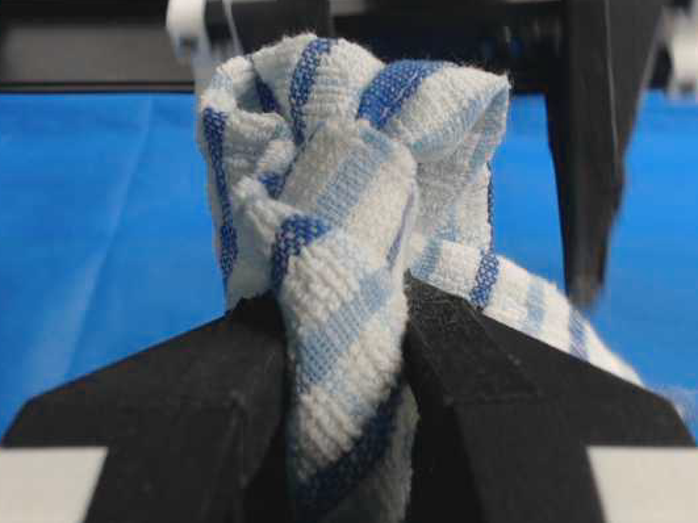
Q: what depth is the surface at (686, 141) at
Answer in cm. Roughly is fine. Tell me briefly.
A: Looking through the camera, the surface at (686, 141) is about 63 cm away.
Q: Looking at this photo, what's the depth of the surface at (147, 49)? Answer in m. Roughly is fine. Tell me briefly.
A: Measured from the camera, the surface at (147, 49) is 0.77 m away.
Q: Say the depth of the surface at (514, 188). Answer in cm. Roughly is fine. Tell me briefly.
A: The depth of the surface at (514, 188) is 59 cm.
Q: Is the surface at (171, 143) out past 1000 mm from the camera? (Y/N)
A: N
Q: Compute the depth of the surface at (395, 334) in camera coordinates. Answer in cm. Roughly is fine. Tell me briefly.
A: From where the picture was taken, the surface at (395, 334) is about 12 cm away.
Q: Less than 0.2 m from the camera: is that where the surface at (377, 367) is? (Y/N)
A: Y
